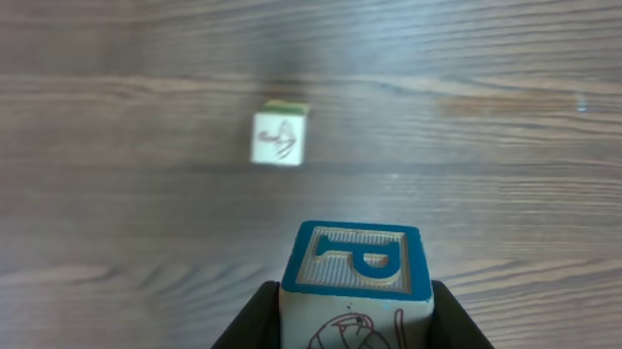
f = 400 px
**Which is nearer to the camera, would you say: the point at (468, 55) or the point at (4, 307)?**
point at (468, 55)

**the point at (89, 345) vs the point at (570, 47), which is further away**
point at (89, 345)

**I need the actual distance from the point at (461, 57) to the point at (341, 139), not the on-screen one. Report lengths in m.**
0.120

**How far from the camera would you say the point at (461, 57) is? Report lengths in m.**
0.316

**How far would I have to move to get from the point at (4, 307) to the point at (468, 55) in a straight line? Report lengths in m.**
0.452

